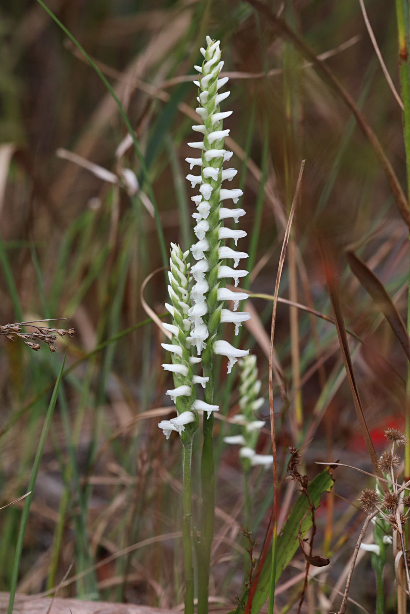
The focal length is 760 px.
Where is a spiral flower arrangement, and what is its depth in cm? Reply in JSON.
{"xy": [212, 220], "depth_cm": 33.4}
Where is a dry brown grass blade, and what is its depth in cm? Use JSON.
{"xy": [346, 355], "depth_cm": 33.9}
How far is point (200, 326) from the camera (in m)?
0.33
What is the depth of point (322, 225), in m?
0.26
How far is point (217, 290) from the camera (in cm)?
33.3
